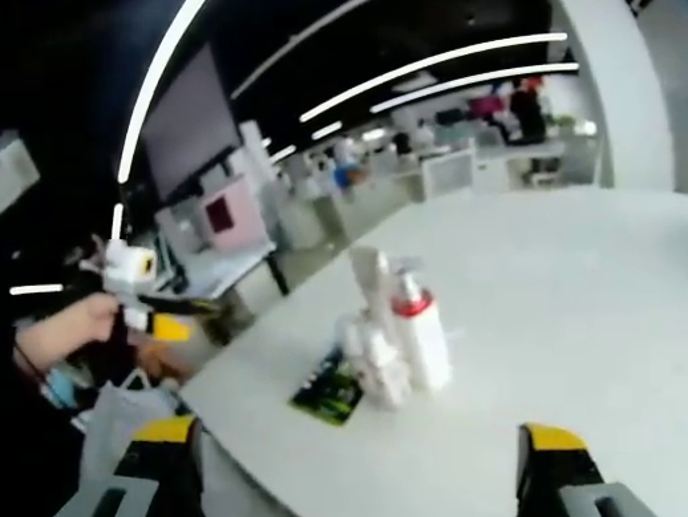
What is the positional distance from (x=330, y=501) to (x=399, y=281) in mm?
242

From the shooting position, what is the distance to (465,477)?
0.604 ft

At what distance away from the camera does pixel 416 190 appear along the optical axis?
267.6 centimetres

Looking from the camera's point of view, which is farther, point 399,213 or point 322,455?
point 399,213

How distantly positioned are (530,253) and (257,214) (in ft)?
2.353

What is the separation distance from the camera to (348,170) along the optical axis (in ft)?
9.957

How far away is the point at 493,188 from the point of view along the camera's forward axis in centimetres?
212.0

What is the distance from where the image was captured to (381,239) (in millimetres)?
933

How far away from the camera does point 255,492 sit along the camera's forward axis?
252 mm

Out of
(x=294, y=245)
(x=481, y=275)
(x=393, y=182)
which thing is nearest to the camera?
(x=481, y=275)

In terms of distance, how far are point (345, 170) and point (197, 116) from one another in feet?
8.236

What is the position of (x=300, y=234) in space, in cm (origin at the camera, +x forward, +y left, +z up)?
(385.1, 59.1, 33.4)

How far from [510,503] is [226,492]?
34.3 centimetres

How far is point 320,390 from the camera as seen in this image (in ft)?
1.242

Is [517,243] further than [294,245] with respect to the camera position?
No

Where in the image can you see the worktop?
[604, 309]

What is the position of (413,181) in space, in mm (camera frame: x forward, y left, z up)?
(2640, -669, 767)

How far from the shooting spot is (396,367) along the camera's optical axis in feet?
0.906

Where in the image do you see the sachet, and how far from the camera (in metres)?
(328, 391), 0.370 metres
